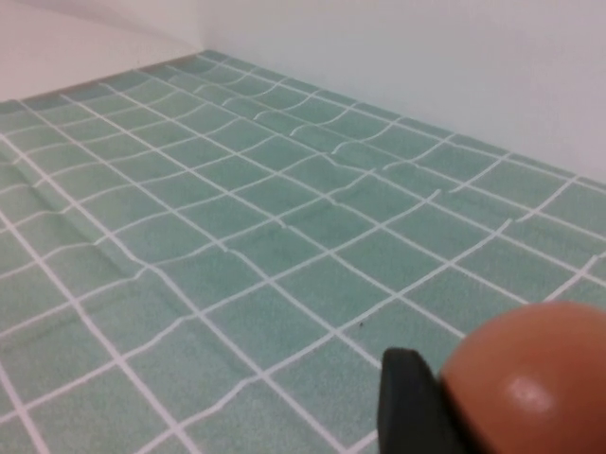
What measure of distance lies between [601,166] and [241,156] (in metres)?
0.227

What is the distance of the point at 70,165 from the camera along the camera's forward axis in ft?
1.266

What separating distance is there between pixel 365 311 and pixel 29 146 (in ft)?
0.962

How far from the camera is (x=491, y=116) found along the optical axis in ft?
1.284

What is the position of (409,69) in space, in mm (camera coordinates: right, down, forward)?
(81, -127, 430)

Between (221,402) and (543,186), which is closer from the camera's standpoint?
(221,402)

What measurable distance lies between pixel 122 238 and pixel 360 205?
0.136 m

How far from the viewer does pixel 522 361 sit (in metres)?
0.096

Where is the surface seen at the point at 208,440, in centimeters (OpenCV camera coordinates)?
(-3.3, 7.1, 20.4)

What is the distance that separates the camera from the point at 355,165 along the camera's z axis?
383 millimetres

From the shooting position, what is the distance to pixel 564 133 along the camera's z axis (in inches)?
14.00

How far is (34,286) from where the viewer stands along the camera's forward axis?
0.931 ft

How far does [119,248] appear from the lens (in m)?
0.309

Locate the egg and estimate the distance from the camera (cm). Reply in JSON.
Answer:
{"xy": [535, 379], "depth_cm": 9.2}

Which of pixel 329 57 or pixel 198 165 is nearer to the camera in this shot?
pixel 198 165

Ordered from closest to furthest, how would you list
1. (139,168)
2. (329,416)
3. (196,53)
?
(329,416), (139,168), (196,53)

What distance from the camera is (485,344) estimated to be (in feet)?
0.339

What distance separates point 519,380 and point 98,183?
0.320 m
